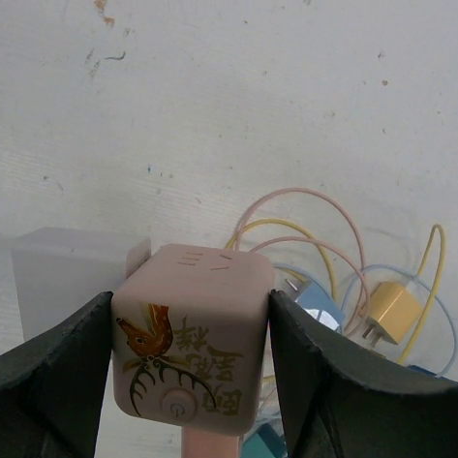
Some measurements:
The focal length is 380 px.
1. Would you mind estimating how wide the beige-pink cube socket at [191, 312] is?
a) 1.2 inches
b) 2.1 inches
b
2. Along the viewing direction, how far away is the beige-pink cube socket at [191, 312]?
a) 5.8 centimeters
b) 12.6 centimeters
b
